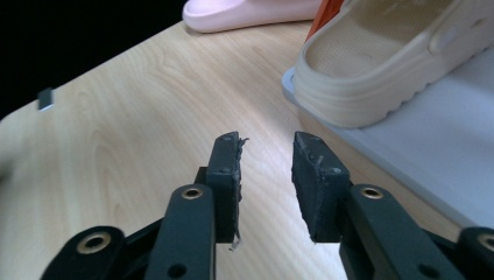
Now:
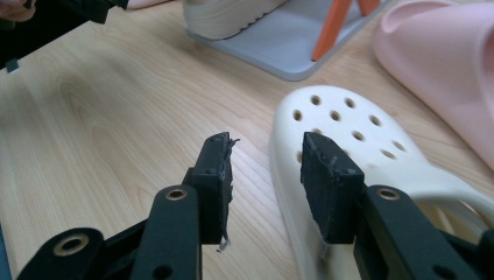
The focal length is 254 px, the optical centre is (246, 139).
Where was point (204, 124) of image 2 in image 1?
out of view
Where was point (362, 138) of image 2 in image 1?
out of view
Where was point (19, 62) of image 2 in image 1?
[53, 94]
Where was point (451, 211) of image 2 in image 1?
out of view
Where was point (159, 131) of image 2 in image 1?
out of view
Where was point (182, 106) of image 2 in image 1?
[287, 265]
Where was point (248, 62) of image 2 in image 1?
[409, 187]
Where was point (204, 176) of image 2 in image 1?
on the gripper
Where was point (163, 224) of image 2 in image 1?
on the gripper
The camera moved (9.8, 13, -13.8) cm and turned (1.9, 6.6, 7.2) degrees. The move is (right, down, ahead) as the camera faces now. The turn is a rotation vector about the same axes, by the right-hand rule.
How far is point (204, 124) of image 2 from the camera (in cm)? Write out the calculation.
In image 1: out of view, so can't triangulate
Depth by eye ≈ 28.6 cm
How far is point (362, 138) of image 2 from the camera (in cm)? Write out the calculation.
In image 1: out of view, so can't triangulate
Depth by eye ≈ 19.6 cm
